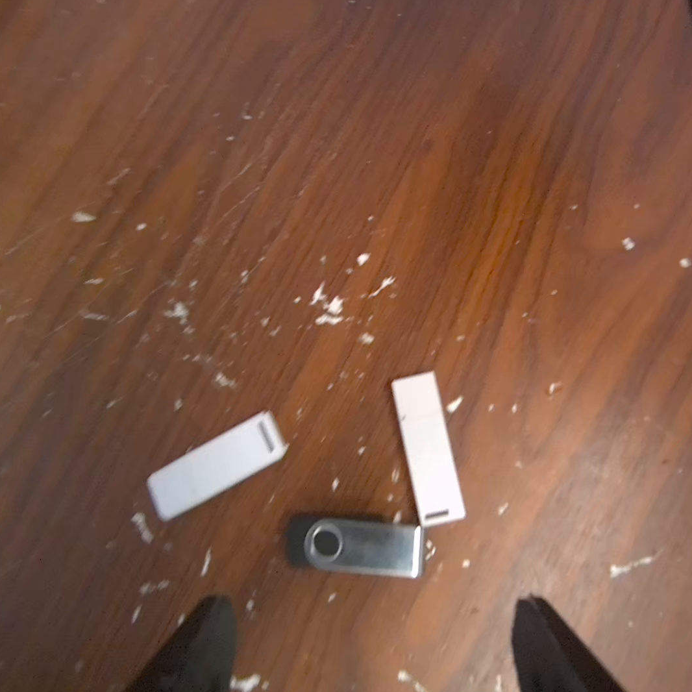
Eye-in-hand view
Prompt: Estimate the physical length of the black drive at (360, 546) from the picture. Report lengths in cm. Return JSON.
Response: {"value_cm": 5.6}

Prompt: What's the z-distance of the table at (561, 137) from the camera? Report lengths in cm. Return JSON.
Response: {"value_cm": 20.5}

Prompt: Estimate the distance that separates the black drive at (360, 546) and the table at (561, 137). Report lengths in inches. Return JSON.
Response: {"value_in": 7.6}

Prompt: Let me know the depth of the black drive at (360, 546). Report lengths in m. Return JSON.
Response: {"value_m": 0.172}

